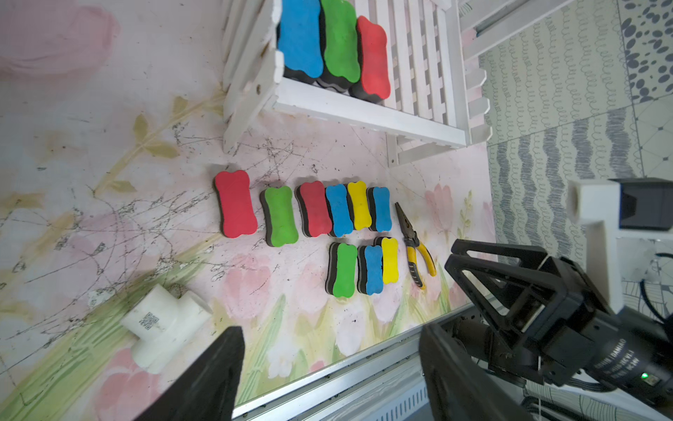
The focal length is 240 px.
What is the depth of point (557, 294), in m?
0.170
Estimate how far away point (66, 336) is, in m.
0.203
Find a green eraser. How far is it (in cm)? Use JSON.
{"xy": [274, 198], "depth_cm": 29.4}
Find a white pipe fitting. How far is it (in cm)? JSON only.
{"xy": [164, 320], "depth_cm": 21.1}
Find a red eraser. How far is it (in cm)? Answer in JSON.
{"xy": [232, 183], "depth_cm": 26.8}
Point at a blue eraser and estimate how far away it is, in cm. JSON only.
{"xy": [335, 192], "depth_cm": 34.8}
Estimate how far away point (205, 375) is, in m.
0.069
